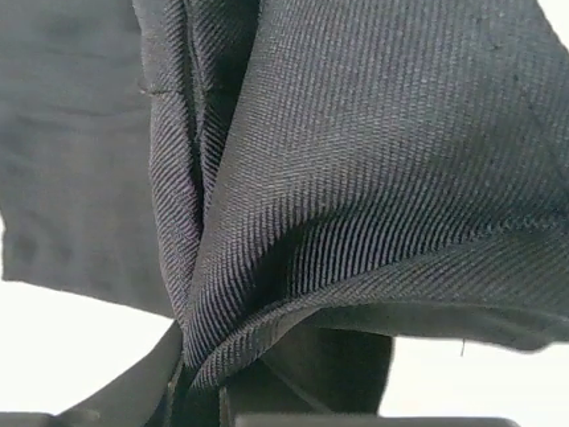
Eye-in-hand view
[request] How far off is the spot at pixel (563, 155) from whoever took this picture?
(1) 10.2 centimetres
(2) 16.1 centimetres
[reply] (1)
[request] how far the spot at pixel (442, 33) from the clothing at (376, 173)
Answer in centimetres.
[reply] 2.8 centimetres.
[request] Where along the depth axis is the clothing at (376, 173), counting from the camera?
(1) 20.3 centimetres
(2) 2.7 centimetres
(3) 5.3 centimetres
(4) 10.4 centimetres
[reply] (4)
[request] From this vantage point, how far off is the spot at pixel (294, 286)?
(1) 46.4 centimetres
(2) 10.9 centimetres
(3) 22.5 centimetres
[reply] (2)
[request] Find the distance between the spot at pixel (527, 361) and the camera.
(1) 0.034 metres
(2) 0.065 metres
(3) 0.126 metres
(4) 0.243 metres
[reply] (4)
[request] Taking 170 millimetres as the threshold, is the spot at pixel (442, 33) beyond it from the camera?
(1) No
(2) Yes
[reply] (1)
